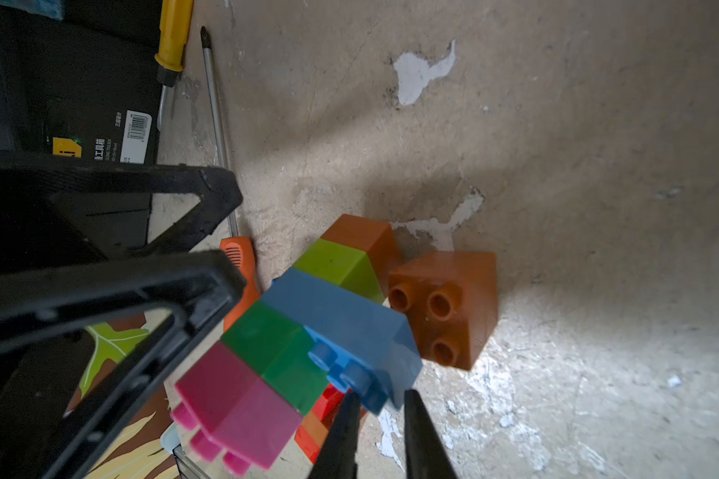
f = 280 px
Input: If objects are stored in an array ordered by image column, with index 0 at the left, which gets index 0: the pink brick @ (246, 418) or the long blue brick @ (365, 347)?
Output: the pink brick
Input: When the long blue brick @ (365, 347) is pulled away from the pink brick @ (246, 418), which side of the long blue brick @ (365, 347) goes last, right or left?
Output: left
